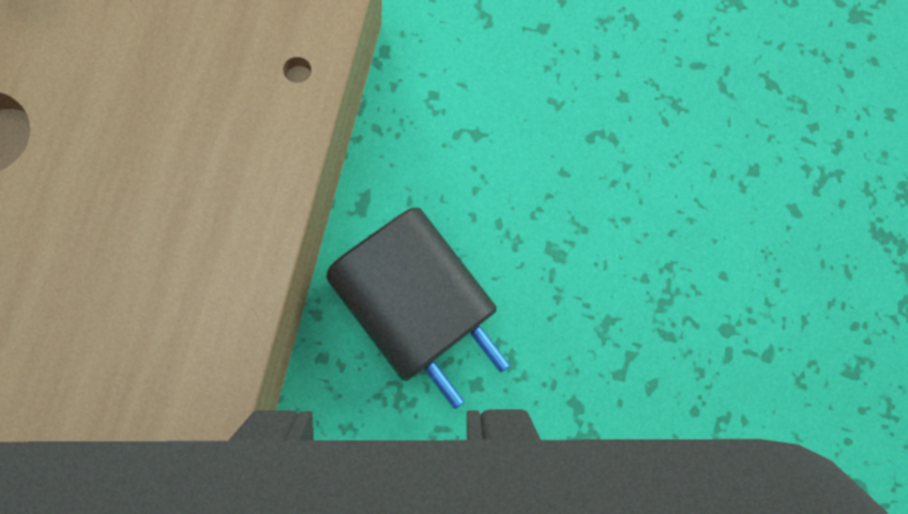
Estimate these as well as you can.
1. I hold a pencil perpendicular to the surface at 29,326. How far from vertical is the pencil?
0 deg
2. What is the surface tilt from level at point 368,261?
0 deg
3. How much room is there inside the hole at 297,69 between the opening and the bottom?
6 millimeters
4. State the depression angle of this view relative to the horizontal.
77 deg
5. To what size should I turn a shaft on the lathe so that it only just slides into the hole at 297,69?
9 millimeters
